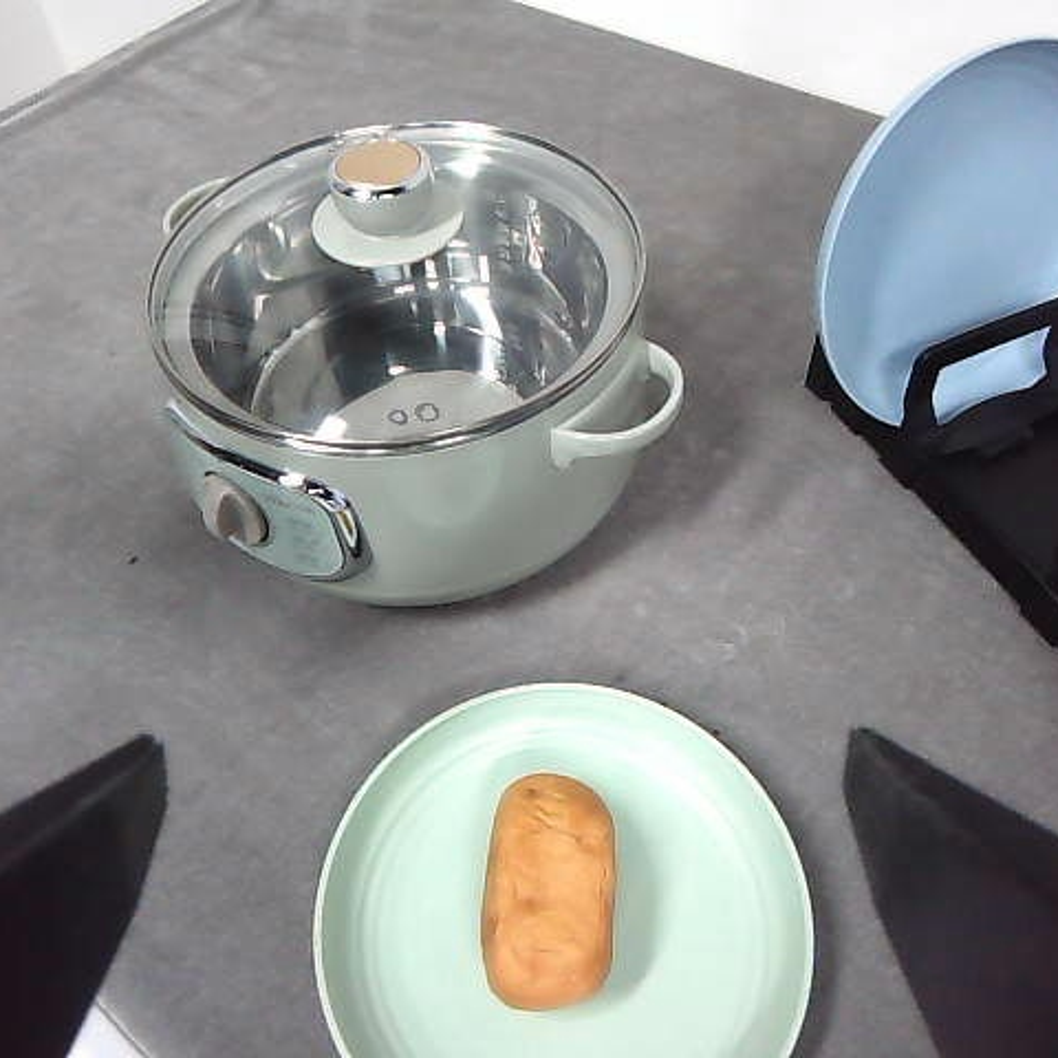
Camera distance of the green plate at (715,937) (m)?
Approx. 0.409 m

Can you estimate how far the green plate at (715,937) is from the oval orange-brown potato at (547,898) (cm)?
Approx. 8.3 cm

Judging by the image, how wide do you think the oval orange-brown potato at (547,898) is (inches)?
Approx. 2.0 in

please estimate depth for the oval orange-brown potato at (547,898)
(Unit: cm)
Approx. 37.6 cm

